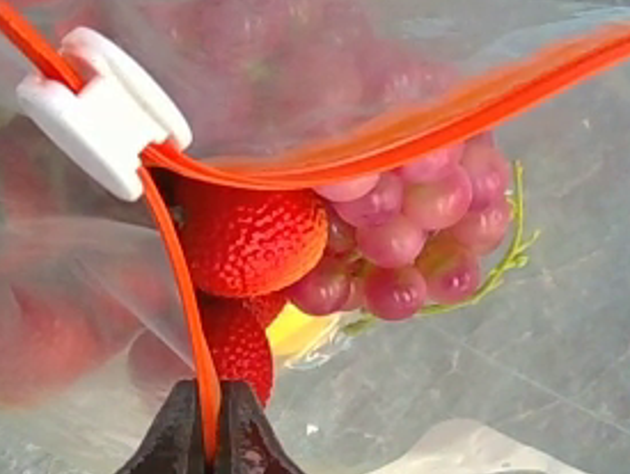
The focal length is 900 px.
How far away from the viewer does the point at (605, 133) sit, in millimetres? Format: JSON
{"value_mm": 476}

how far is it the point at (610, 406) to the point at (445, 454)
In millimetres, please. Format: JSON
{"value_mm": 116}

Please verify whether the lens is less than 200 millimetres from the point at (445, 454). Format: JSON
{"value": false}

